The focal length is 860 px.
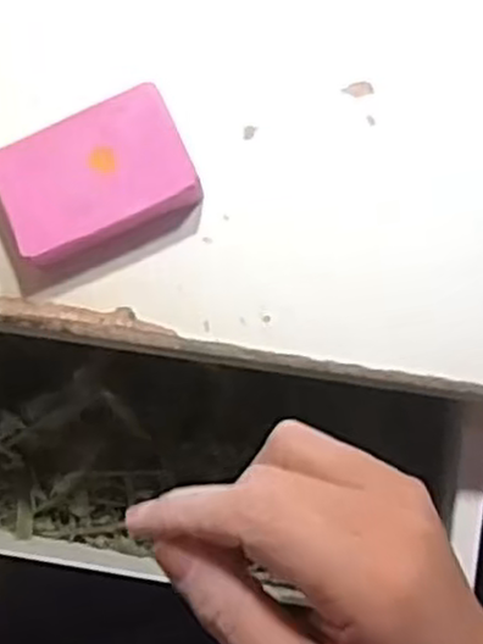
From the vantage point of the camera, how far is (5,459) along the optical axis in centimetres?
41.5

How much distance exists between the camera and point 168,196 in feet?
1.025

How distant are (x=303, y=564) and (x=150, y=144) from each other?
0.528 feet

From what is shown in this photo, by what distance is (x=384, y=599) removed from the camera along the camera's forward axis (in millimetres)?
235

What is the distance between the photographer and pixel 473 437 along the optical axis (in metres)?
0.359

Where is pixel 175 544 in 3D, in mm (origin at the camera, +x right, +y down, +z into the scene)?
(-21, 69, 261)

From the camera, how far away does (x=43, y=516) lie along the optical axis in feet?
1.348

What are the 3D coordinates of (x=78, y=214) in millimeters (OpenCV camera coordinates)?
(-59, -39, 308)

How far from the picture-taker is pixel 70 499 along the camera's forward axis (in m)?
0.411

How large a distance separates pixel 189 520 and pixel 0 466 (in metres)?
0.191

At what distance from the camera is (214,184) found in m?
0.328

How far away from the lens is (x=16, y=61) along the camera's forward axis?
1.138 ft

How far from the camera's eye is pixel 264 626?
0.251 meters

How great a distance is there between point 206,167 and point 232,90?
3.3cm

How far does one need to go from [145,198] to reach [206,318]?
50mm

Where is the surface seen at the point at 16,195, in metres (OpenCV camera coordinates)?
(-0.082, -0.046, 0.310)
